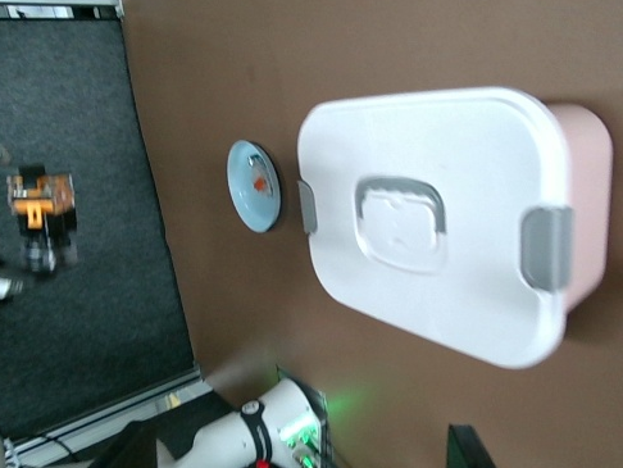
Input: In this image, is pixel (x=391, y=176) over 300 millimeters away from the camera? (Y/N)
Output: Y
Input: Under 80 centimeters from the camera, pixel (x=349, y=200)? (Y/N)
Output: Y
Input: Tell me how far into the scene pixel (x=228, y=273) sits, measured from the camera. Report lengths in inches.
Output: 49.6 inches
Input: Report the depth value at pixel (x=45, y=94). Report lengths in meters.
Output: 1.408 meters
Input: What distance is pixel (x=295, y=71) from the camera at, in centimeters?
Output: 83.0 centimeters
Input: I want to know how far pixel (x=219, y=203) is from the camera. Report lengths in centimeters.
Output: 119.8 centimeters
